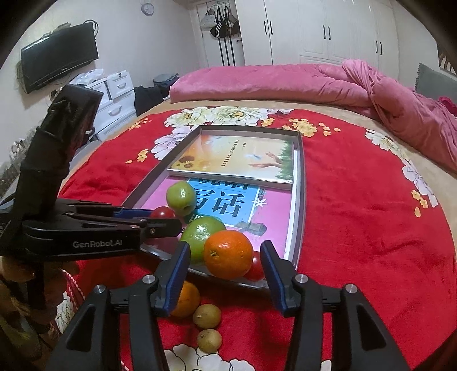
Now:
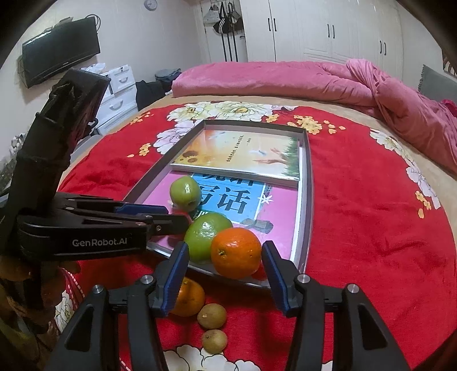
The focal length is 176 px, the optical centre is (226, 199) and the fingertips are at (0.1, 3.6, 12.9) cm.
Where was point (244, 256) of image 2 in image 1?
[235, 257]
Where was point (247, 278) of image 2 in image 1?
[239, 278]
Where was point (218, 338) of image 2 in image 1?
[212, 337]
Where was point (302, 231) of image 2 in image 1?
[296, 232]
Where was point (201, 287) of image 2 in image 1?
[195, 288]
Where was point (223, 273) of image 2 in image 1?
[216, 274]
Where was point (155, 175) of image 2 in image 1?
[153, 180]
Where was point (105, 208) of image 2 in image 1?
[103, 212]
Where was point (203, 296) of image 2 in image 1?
[198, 296]
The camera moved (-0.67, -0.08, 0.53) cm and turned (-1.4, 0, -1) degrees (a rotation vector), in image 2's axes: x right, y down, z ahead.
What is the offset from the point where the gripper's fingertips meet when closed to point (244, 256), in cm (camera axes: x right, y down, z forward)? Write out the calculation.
In image 1: (235, 257)
Lens distortion: small
Corrected for the turn = (235, 257) rotated by (1.4, 0, 1) degrees = (234, 252)
Disparity in x = 234 - 244 = -10 px
Pixels from centre = 234 - 226 = 8 px
Depth = (focal length × move right - pixels from centre × move ahead) / disparity = (176 × (-0.67) - 8 × 0.53) / (-10) = (-117.92 - 4.24) / (-10) = -122.16 / (-10) = 12.2 cm
Right of the camera ≈ 1.3 cm
Down from the camera ≈ 4.2 cm
From the fingertips = (right, down, depth) - fingertips = (1.3, 4.2, 12.2) - (0.1, 3.6, 12.9) = (1.2, 0.6, -0.7) cm
Between the fingers? yes
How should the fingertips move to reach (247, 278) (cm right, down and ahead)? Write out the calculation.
In image 1: (239, 278)
Lens distortion: small
Corrected for the turn = (239, 278) rotated by (1.4, 0, 1) degrees = (238, 273)
Disparity in x = 238 - 247 = -9 px, too small to triangulate
Depth by eye ≈ 13.1 cm
Right of the camera ≈ 1.7 cm
Down from the camera ≈ 6.3 cm
From the fingertips = (right, down, depth) - fingertips = (1.7, 6.3, 13.1) - (0.1, 3.6, 12.9) = (1.6, 2.7, 0.2) cm
Between the fingers? no
